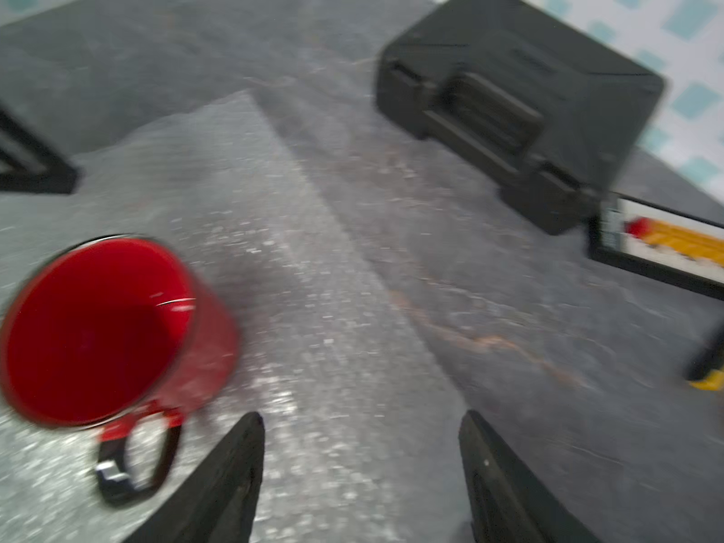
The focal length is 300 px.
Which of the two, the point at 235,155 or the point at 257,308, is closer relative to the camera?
the point at 257,308

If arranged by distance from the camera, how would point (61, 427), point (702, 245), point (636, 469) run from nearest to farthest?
point (61, 427) < point (636, 469) < point (702, 245)

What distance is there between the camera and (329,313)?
255mm

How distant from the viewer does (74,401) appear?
0.150 m

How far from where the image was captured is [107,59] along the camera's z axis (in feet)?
1.144

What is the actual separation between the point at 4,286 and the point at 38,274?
0.149 m

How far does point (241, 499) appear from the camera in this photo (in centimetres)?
8.3

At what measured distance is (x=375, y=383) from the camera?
0.770 ft

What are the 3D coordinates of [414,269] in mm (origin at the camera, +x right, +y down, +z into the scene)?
(48, -3, 276)

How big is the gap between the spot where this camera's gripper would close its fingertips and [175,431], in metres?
0.143

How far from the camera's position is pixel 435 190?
308 millimetres

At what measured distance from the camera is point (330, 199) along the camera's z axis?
0.301m

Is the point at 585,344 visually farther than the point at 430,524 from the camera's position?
Yes

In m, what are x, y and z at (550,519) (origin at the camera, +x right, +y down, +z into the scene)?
(0.036, 0.044, 0.059)

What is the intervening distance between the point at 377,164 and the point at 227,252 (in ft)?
0.557

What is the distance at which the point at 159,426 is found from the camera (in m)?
0.211

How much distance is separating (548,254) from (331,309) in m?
0.210

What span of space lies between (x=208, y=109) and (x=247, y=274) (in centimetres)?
19.9

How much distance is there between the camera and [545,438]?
8.98 inches

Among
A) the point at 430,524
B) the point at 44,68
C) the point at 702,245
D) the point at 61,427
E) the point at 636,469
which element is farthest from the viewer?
the point at 44,68

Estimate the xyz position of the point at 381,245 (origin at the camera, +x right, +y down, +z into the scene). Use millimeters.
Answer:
(18, -24, 283)

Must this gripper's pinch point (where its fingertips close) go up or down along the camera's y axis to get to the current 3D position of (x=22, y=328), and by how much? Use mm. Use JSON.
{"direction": "up", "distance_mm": 23}

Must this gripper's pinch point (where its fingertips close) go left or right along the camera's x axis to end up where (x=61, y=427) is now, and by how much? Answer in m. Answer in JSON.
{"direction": "left", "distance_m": 0.127}

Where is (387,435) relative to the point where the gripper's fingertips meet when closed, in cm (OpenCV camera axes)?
(1.7, 6.1, 12.4)

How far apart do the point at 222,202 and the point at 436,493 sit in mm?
286

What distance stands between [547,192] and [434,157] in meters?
0.115

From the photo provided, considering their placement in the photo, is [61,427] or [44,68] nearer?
[61,427]
